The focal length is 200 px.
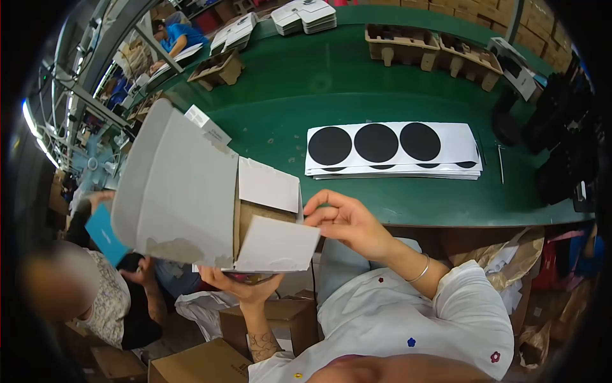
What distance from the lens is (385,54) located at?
1.478 feet

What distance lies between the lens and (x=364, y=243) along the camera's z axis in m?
0.215

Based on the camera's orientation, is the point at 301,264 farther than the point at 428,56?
No

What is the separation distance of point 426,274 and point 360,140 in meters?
0.294

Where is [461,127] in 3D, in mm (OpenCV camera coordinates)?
(355, -153, 346)

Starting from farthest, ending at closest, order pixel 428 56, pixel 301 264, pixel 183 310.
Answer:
pixel 183 310 > pixel 428 56 > pixel 301 264

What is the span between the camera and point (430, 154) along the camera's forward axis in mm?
351

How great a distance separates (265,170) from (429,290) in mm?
347

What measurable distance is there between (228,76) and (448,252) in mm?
1230

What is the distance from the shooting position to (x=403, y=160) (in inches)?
14.36

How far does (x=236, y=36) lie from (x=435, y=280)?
119.7cm

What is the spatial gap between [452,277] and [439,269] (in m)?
0.030

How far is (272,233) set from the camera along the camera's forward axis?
0.649ft

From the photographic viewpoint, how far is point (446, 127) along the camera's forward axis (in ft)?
1.165

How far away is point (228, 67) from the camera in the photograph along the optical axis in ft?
1.878

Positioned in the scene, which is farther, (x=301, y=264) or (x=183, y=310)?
(x=183, y=310)

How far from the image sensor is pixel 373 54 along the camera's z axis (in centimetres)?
47.4

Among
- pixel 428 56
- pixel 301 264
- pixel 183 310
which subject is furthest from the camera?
pixel 183 310

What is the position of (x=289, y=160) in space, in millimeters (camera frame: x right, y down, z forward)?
(-55, -74, 463)

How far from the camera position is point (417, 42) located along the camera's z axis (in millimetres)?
374

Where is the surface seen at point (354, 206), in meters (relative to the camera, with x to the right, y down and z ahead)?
(0.052, 0.019, 0.236)

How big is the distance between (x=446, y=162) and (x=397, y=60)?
0.388m
